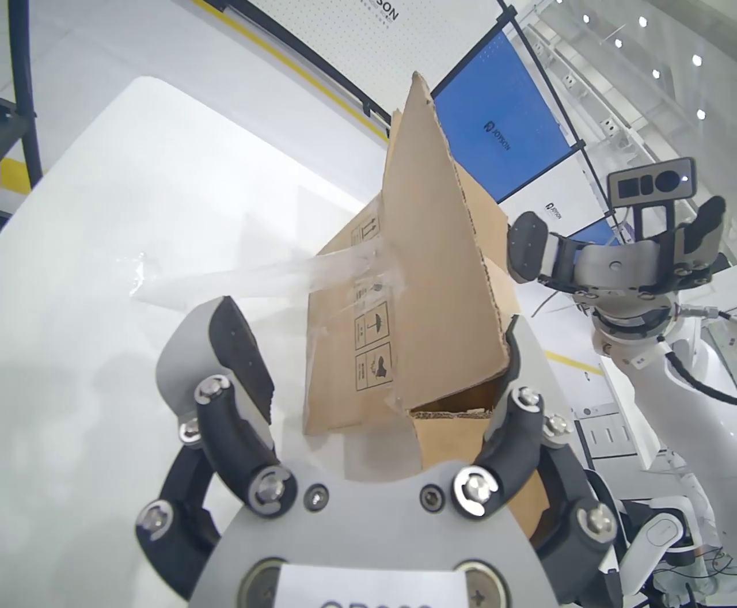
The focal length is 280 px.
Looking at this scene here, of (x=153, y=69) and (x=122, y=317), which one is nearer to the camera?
(x=122, y=317)

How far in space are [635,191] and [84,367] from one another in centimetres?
49.0

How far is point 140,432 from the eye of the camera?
215 mm

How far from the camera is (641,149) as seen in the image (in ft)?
12.928

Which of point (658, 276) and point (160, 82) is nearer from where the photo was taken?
point (658, 276)

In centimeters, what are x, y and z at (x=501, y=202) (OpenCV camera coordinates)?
(149.9, -120.1, 320.0)

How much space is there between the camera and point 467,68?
77.53 inches

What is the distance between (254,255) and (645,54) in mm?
6390

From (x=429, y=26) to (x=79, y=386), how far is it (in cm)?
254.1

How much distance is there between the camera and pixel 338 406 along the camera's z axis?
0.858ft

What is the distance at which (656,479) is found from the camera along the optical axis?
6.405 feet

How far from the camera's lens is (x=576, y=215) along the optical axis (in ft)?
11.293

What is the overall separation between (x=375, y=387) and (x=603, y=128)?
5953 mm

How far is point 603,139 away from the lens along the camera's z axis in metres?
4.055

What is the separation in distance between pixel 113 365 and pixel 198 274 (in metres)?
0.117

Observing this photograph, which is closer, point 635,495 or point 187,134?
point 187,134

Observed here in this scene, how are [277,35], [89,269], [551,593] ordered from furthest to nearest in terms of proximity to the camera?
[277,35] → [89,269] → [551,593]

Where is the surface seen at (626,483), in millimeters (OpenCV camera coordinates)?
(2180, 1551, 2173)

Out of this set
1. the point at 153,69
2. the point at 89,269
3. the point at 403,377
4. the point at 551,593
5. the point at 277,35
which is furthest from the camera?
the point at 277,35

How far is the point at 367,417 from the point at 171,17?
2.123 metres

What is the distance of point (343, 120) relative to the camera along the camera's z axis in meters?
1.941

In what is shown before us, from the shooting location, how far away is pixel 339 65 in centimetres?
189.4

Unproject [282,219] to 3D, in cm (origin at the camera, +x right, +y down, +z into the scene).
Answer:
(-13.6, -12.8, 40.9)
